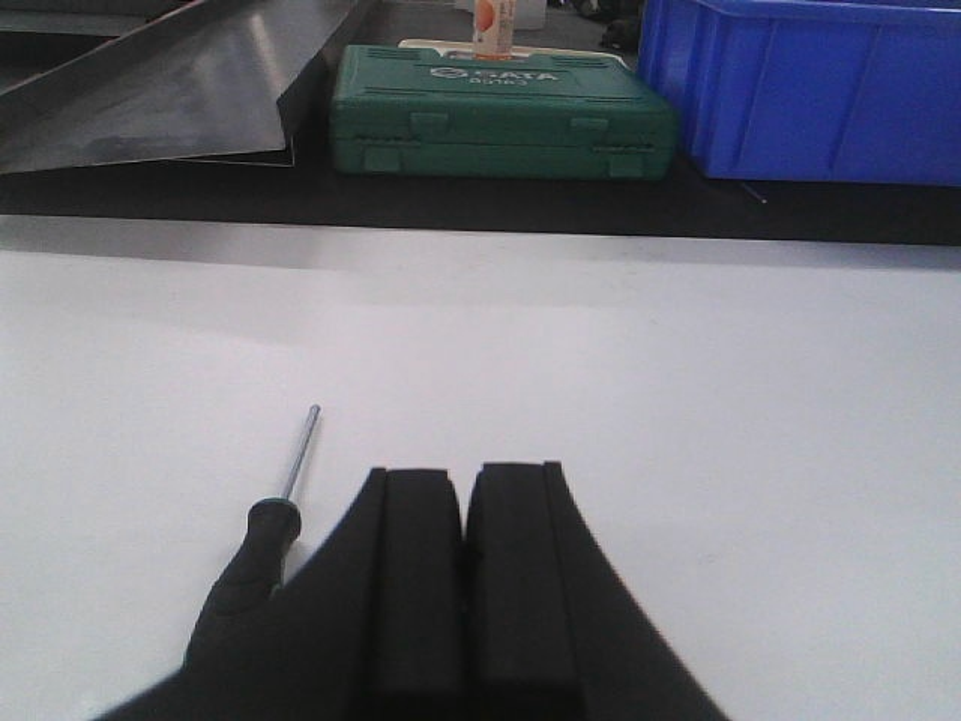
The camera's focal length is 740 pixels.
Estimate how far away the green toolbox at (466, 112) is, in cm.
71.0
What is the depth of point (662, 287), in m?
0.64
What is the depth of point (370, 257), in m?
0.66
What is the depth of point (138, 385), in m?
0.48
